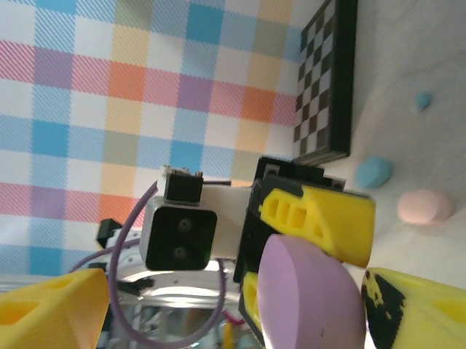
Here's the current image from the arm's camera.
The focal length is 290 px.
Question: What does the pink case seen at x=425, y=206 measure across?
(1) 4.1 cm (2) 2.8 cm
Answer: (1) 4.1 cm

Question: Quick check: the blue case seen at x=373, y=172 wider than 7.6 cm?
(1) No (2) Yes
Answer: (1) No

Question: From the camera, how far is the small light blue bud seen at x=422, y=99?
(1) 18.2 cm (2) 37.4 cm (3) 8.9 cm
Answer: (2) 37.4 cm

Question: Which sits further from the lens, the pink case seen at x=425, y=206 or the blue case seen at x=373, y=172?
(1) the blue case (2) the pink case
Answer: (1) the blue case

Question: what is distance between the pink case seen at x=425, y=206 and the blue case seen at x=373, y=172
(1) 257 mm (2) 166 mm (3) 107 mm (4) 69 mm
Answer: (3) 107 mm

